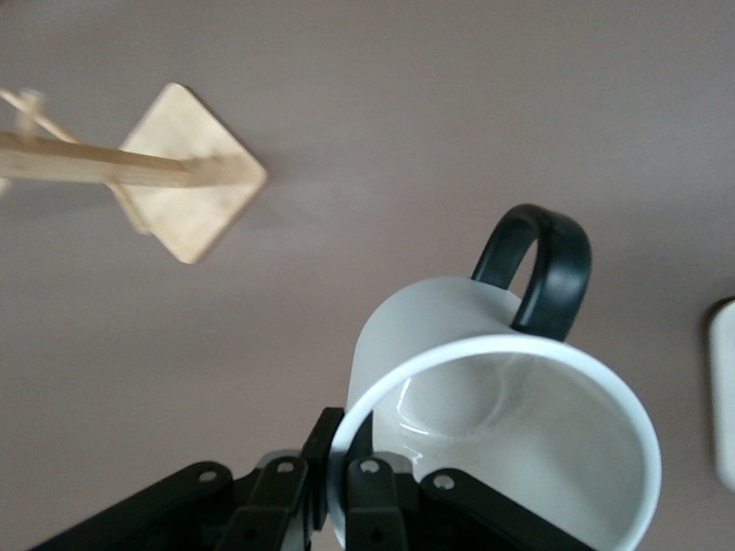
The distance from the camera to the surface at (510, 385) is 19.3 centimeters.
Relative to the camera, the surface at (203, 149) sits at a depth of 52.7 centimeters.
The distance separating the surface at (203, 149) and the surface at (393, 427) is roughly 44.4 centimeters.
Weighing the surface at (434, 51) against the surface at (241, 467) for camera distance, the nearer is the surface at (434, 51).
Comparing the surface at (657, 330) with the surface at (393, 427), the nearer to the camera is the surface at (393, 427).
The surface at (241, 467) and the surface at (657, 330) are 54.1 centimeters apart.
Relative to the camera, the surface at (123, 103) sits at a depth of 54.6 centimeters.
